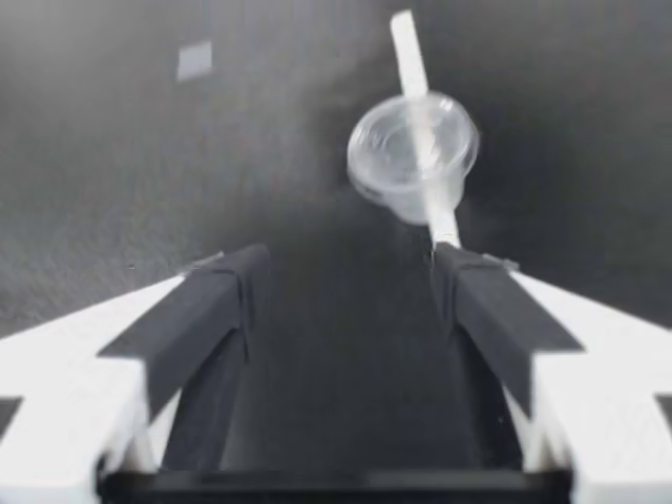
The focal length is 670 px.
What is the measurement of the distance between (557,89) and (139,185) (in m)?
0.189

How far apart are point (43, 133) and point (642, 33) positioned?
0.293m

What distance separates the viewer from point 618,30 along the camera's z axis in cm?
28.1

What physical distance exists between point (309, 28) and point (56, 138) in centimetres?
14.3

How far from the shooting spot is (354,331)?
24.0 centimetres

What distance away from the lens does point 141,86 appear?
0.351 metres

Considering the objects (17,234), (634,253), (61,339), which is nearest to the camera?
(61,339)

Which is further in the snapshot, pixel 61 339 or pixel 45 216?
pixel 45 216

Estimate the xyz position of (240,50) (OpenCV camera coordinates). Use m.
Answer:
(-0.047, -0.108, 0.344)

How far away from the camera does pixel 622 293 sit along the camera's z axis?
22.1cm

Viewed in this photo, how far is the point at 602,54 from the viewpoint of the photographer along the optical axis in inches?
10.95

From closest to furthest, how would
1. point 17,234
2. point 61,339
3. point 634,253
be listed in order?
point 61,339 < point 634,253 < point 17,234

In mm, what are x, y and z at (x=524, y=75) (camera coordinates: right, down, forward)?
(82, -79, 285)

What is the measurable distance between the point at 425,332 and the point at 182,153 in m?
0.152

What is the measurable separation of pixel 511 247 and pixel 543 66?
0.093 meters

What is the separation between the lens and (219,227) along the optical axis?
0.283 meters

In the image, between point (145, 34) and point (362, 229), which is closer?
point (362, 229)

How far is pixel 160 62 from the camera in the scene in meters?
0.358

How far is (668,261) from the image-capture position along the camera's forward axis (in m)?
0.222

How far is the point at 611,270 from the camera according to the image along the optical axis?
0.742ft

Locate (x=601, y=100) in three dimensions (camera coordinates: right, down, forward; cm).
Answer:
(10.7, -6.4, 26.6)

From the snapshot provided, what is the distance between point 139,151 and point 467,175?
160 millimetres

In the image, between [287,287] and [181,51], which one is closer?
[287,287]
